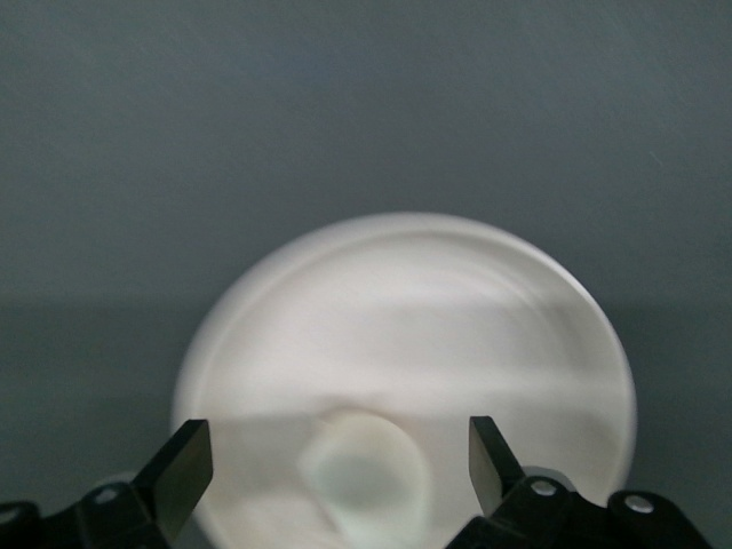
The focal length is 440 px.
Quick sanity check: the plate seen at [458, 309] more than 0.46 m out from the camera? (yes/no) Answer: no
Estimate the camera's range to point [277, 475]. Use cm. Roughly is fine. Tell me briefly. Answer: The camera sees point [277, 475] at a depth of 22 cm.
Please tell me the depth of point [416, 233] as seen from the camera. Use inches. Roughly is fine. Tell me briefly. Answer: The camera sees point [416, 233] at a depth of 8 in.
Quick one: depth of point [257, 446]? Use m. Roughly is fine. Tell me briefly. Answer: The camera sees point [257, 446] at a depth of 0.21 m.
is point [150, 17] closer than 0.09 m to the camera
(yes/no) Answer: no
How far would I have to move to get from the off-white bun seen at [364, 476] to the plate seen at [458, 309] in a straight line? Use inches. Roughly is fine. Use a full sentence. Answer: The vector from the off-white bun seen at [364, 476] to the plate seen at [458, 309] has a length of 4 in.
